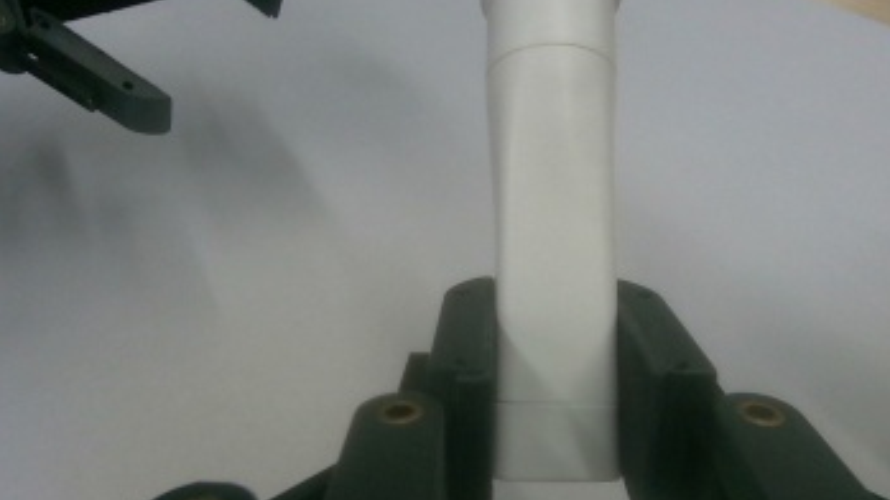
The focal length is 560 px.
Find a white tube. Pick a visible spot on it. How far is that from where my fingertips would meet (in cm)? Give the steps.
Where the fingertips would meet: pixel (540, 318), depth ≈ 11.2 cm
White tube: pixel (552, 14), depth ≈ 8.7 cm
Forward = object depth - fingertip depth = 8.7 - 11.2 = -2.5 cm
Right of the fingertips ≈ 0.0 cm
Down from the fingertips ≈ -4.9 cm
Straight-line distance = √(forward² + right² + down²) = √((-2.5)² + 0.0² + (-4.9)²) = 5.5 cm
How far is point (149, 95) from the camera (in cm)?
17.6
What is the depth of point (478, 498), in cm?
7.3
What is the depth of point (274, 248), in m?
0.229
